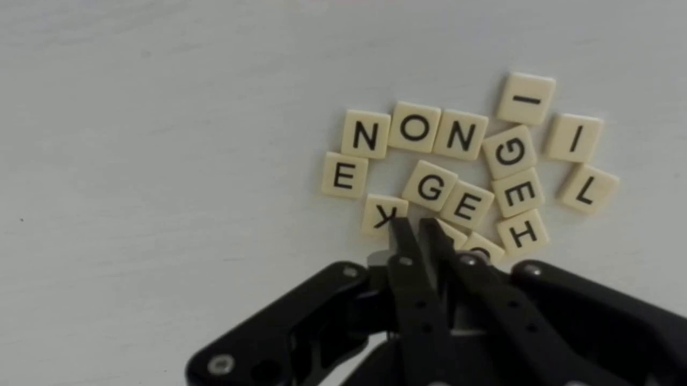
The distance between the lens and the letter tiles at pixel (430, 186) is 0.172 meters.
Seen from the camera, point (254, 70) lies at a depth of 0.160 meters.
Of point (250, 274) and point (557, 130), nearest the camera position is point (557, 130).
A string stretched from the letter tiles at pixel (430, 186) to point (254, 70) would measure 0.089 meters.
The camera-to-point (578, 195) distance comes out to 0.171 meters.
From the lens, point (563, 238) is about 0.182 meters away.
